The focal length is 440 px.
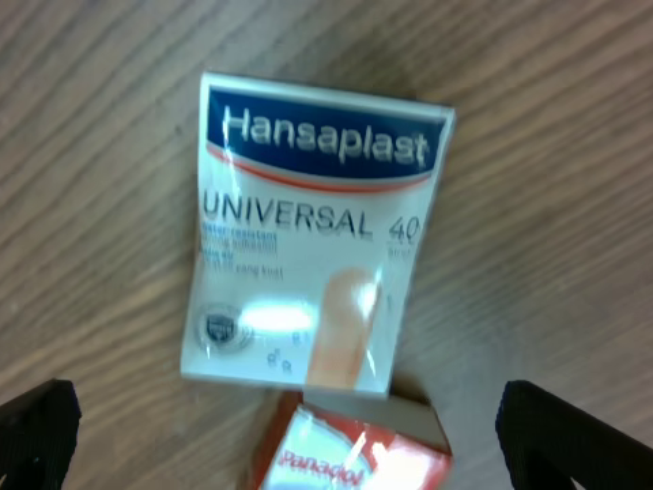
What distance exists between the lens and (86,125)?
0.542ft

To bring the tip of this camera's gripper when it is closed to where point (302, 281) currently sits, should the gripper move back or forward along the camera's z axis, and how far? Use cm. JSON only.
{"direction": "forward", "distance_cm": 5.2}

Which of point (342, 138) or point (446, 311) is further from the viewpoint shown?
point (446, 311)

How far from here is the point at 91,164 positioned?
17.0 centimetres

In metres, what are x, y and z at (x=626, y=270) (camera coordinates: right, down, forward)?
(0.127, 0.011, 0.201)

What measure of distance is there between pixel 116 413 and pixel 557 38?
248mm

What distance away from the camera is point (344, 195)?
0.141 m

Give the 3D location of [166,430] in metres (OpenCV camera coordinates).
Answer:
(-0.079, 0.092, 0.212)

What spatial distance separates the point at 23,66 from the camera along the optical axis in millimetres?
157

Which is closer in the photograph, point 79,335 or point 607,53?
point 607,53

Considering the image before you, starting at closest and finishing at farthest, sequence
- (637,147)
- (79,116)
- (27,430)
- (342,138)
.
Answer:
(27,430) → (342,138) → (79,116) → (637,147)

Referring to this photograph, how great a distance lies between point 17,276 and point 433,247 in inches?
7.18

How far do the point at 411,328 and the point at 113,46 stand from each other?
0.168 m

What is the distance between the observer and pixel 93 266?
18.3 centimetres

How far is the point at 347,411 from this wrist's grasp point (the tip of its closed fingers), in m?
0.098

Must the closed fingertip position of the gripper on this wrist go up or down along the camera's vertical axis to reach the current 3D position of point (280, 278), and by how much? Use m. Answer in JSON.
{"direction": "up", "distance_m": 0.023}

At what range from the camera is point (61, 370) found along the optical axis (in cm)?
19.8

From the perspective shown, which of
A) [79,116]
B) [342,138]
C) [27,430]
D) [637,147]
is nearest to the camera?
[27,430]

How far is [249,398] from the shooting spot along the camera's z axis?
209 millimetres

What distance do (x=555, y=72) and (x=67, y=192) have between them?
197 millimetres

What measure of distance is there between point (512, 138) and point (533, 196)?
0.026 metres

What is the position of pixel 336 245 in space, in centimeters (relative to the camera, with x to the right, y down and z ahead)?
(0.3, 0.0, 14.4)

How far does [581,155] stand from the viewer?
0.602 ft

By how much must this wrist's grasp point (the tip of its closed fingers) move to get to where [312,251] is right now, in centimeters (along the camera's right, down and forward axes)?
(0.5, -3.2, 4.9)

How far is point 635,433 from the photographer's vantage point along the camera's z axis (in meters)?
0.229

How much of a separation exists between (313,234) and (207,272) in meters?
0.037
